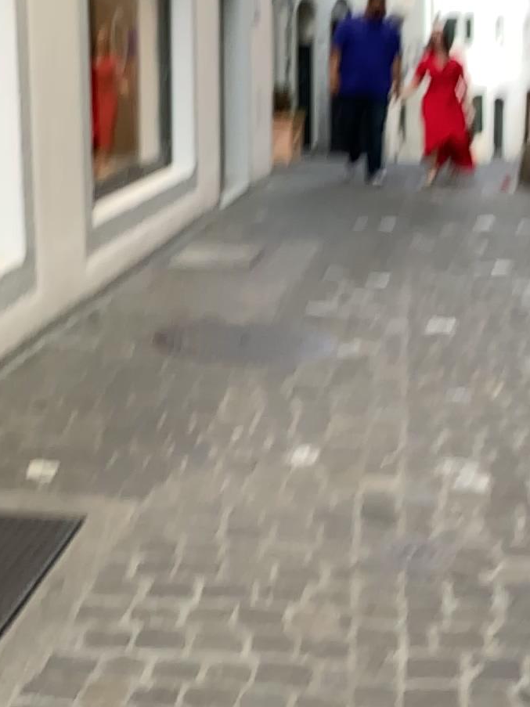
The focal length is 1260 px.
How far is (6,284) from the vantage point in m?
4.52

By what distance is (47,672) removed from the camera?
2.51m

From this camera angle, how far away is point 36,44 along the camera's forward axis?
4.62m

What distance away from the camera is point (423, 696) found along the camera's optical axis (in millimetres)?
2430

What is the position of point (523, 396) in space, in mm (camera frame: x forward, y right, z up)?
(4172, 839, -136)

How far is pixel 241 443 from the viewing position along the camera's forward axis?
12.6 feet

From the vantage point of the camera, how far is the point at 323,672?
2.52 metres

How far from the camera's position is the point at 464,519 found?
3.26 meters

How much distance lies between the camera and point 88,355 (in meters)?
4.72

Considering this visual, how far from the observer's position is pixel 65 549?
3.07m

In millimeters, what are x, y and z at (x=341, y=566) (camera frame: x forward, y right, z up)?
(2981, 174, -488)
